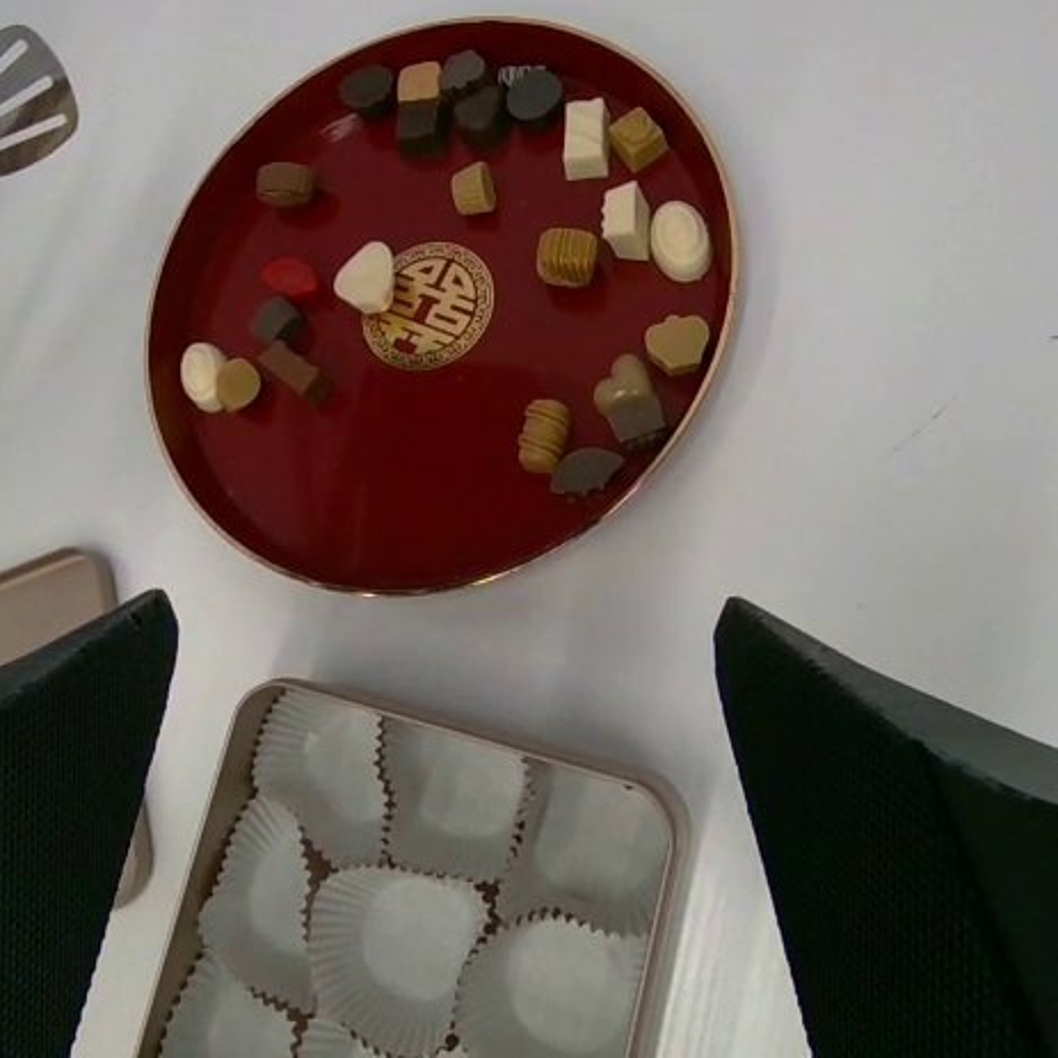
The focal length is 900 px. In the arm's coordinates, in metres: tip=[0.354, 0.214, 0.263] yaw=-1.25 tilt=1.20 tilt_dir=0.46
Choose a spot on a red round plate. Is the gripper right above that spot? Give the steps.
Red round plate: at (391, 487)
Where the gripper would land: (643, 718)
Error right in the image ~ -0.110 m
Error up in the image ~ 0.108 m
Image right, in the arm's axes = (cos(yaw), sin(yaw)) = (cos(-1.25), sin(-1.25)) = (0.315, -0.949)
Image up, in the arm's axes = (-sin(yaw), cos(yaw)) = (0.949, 0.315)
Move = error right * image right + error up * image up = -0.110 * (0.315, -0.949) + 0.108 * (0.949, 0.315) = (0.068, 0.138) m
New position = tip + move = (0.354, 0.214) + (0.068, 0.138) = (0.422, 0.352) m
Distance to move = sqrt(0.068**2 + 0.138**2) = 0.154 m
Lined up (within 0.02 m)? 0.154 >= 0.02, so no
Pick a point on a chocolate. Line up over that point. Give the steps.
Chocolate: at (533, 99)
Where the gripper would land: (643, 718)
Error right in the image ~ -0.035 m
Error up in the image ~ 0.304 m
Image right, in the arm's axes = (cos(yaw), sin(yaw)) = (cos(-1.25), sin(-1.25)) = (0.315, -0.949)
Image up, in the arm's axes = (-sin(yaw), cos(yaw)) = (0.949, 0.315)
Move = error right * image right + error up * image up = -0.035 * (0.315, -0.949) + 0.304 * (0.949, 0.315) = (0.277, 0.129) m
New position = tip + move = (0.354, 0.214) + (0.277, 0.129) = (0.631, 0.343) m
Distance to move = sqrt(0.277**2 + 0.129**2) = 0.306 m
Lined up already (within 0.02 m)? 0.306 >= 0.02, so no
